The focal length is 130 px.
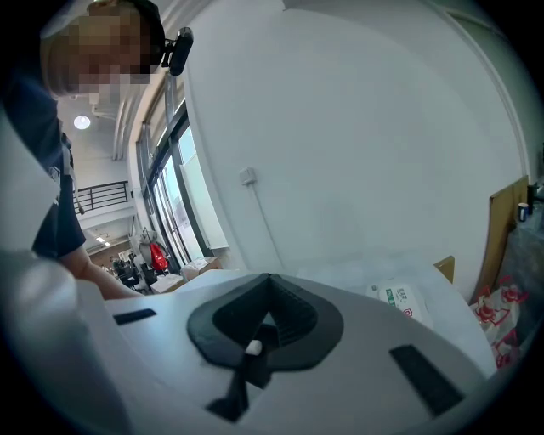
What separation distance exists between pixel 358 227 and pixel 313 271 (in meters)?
0.283

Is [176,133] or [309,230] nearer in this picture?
[309,230]

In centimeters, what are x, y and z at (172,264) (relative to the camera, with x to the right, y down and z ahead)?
(-236.4, 119.1, 250.7)

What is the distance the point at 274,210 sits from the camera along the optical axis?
0.695 meters

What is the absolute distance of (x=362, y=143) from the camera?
1.399 ft

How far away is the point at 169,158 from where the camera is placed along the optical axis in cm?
175.9

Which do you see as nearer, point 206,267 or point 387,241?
point 387,241

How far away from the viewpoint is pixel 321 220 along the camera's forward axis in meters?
0.588

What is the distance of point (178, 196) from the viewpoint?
1.788m

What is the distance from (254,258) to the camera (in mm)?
850

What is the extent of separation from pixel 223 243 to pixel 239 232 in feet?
2.616

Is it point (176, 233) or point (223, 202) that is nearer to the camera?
point (223, 202)

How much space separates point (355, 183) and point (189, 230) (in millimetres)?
2179

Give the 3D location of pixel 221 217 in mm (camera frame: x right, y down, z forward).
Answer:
(-359, 16, 874)

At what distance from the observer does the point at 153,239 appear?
86.70 inches

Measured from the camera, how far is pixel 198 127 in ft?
2.649

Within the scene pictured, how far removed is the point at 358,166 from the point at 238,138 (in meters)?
0.657

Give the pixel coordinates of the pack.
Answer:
(399, 297)
